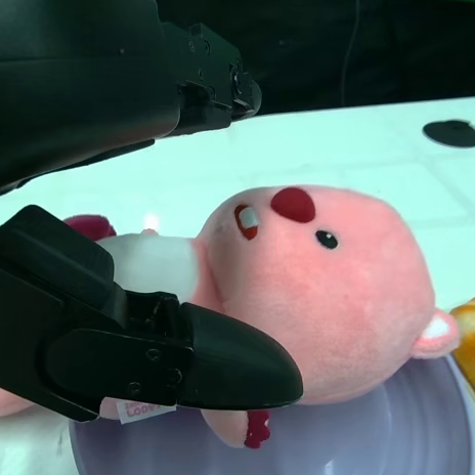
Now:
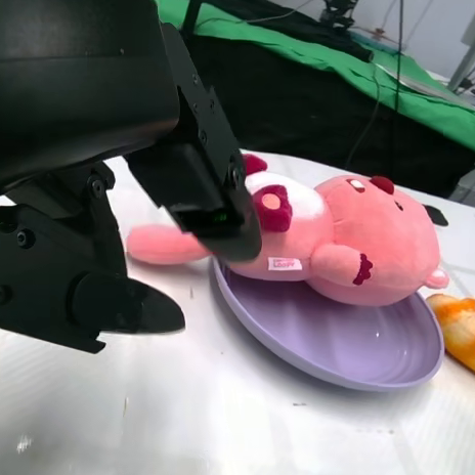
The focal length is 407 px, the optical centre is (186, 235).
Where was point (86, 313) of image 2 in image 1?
on the gripper
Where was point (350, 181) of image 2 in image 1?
[240, 213]
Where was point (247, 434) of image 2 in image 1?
out of view
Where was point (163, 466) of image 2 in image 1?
out of view
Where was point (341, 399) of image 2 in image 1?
out of view
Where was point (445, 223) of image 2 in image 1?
out of view
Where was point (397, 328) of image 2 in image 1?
[402, 393]
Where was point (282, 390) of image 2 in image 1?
out of view
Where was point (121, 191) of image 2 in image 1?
out of view
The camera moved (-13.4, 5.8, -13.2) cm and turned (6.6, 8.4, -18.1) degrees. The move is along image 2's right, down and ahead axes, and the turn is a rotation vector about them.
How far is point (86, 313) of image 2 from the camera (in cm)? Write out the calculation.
In image 1: it moves with the camera, so can't triangulate
Depth ≈ 10.2 cm
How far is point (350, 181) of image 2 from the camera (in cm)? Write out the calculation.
In image 1: (240, 213)
Lens distortion: small
With the camera's turn undone = (240, 213) rotated by (-6.6, -8.4, 18.1) degrees = (178, 268)
Parallax in x = 178 - 350 = -172 px
Pixels from centre = 178 - 186 = -8 px
Depth = (focal length · move right - pixels from centre · move ahead) / parallax = (407 · (-13.4) - (-8) · (-13.2)) / (-172) = (-5453.8 - 105.6) / (-172) = -5559.4 / (-172) = 32.3 cm
